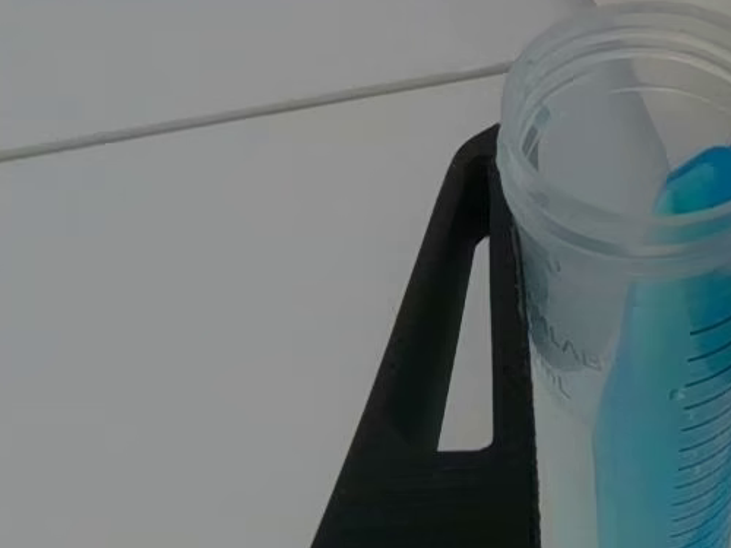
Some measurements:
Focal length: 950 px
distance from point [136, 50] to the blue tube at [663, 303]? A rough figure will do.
36 centimeters.

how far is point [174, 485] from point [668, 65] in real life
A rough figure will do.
29 centimeters.

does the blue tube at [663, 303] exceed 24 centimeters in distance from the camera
Nope.

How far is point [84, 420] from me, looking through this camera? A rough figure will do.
37 centimeters.

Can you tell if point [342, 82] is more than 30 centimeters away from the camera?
Yep.

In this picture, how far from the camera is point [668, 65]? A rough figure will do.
12 centimeters.

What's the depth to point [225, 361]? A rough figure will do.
39 centimeters.

